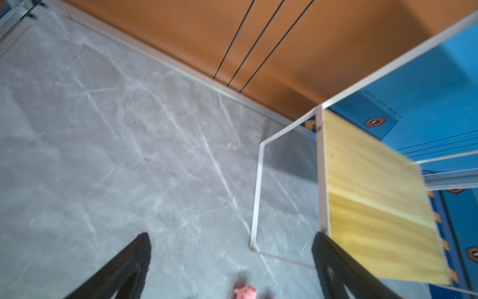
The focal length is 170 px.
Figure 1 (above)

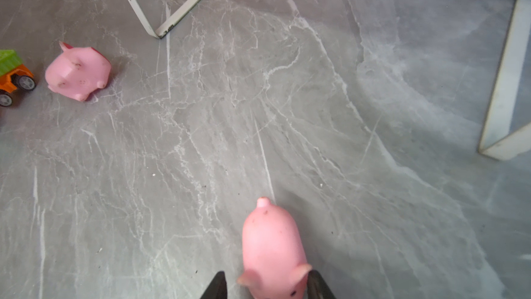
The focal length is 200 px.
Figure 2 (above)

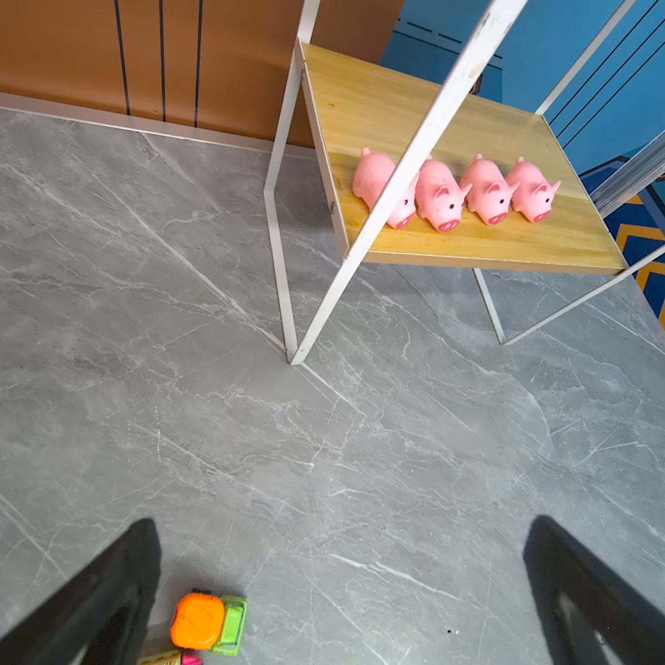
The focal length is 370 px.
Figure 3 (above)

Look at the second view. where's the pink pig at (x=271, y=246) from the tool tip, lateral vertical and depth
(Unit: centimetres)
Right by 0.3 cm / up by 1.6 cm / forward by 0.4 cm
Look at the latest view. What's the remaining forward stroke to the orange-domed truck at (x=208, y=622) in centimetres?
Approx. 6.8 cm
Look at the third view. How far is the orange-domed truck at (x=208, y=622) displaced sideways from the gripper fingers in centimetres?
Left by 8.2 cm
